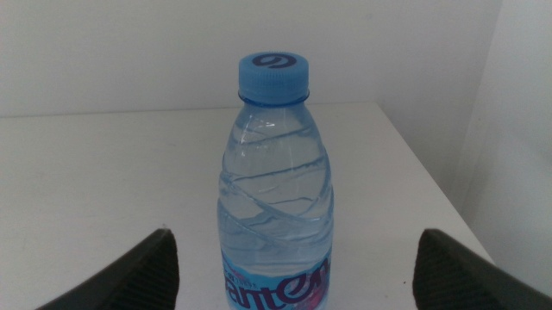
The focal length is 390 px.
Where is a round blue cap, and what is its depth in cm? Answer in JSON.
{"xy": [272, 71], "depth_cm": 16.1}
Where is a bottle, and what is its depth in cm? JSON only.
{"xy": [274, 212], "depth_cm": 19.2}
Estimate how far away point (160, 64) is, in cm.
50.2
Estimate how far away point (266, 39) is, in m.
0.50
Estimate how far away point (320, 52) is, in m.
0.51
